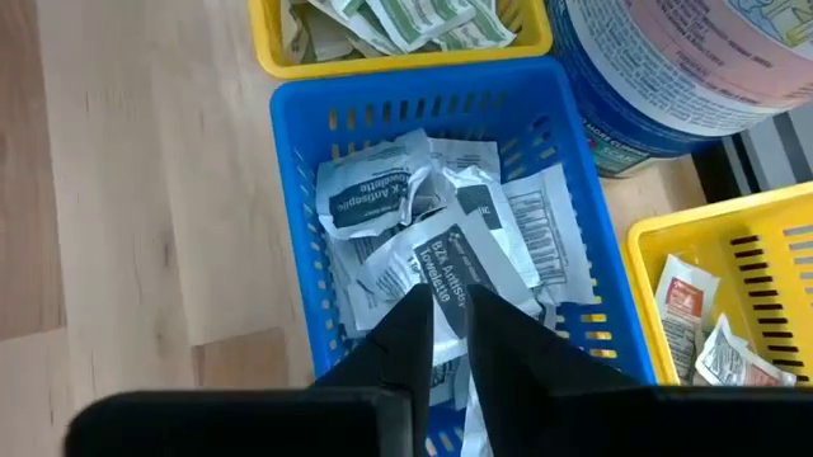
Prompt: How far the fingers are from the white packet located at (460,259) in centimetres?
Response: approximately 4 cm

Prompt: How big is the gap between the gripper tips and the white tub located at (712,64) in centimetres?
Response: approximately 10 cm

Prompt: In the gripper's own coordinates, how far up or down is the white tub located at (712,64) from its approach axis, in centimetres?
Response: 6 cm up

